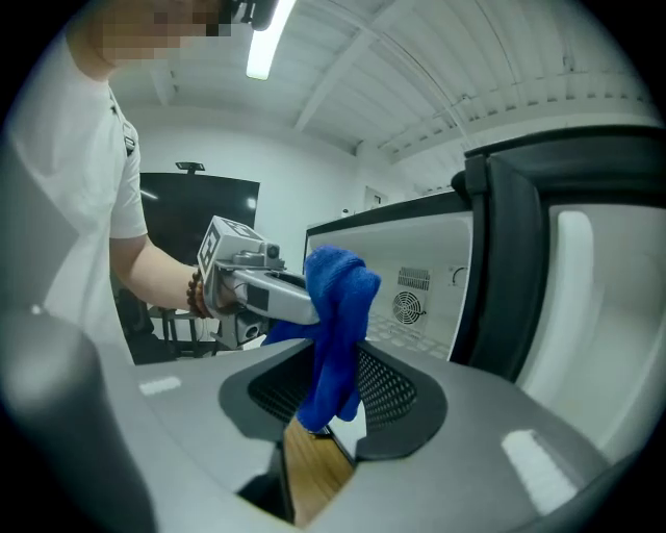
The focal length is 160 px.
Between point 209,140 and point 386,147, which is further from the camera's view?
point 386,147

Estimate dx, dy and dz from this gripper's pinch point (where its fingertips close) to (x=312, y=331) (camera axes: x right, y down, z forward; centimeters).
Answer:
(-1.1, -0.1, 0.6)

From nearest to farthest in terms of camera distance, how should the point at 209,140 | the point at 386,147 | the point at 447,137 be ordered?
1. the point at 209,140
2. the point at 447,137
3. the point at 386,147

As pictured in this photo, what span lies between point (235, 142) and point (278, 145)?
1.652ft

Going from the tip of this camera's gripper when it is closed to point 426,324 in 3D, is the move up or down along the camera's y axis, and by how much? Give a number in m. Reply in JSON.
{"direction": "down", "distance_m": 0.087}

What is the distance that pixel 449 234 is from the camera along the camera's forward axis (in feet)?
0.472

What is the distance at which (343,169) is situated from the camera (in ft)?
6.692

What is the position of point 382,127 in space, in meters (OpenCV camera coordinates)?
(0.622, -1.821, 1.674)

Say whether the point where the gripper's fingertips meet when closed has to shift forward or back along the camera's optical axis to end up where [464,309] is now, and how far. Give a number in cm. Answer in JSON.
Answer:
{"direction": "back", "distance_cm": 4.0}

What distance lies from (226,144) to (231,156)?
183 millimetres

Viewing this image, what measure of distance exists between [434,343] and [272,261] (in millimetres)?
347

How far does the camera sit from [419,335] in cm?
31.5

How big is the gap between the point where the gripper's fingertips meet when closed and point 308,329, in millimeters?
18

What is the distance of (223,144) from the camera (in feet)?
4.169

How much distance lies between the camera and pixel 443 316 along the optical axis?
0.287 meters

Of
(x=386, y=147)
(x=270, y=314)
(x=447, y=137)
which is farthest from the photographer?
(x=386, y=147)

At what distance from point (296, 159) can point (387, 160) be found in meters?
1.472

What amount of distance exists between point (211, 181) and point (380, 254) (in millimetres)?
1425

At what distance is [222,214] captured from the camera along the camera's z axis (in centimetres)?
107.2

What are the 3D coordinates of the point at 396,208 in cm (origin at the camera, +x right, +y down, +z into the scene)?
(7.0, -6.3, 16.8)

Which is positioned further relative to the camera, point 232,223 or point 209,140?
point 209,140

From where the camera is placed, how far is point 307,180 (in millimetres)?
1794

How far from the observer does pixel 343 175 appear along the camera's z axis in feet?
6.689

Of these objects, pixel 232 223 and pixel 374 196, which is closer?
pixel 232 223

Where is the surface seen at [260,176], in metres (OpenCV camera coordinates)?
(-0.838, -0.967, 1.522)

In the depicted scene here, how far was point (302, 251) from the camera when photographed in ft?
5.952

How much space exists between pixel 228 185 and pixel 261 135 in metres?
0.968
